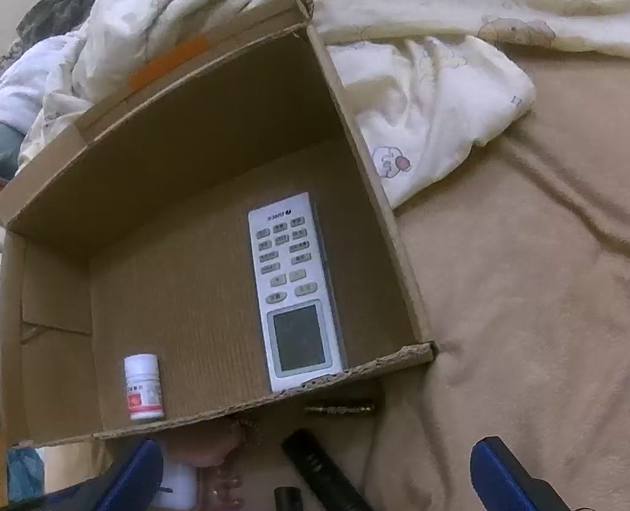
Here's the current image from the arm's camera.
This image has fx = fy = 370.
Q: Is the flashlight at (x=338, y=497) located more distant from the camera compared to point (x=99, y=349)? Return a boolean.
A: False
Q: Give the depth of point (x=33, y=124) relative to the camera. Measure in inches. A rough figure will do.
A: 17
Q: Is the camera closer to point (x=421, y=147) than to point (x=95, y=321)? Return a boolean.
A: True
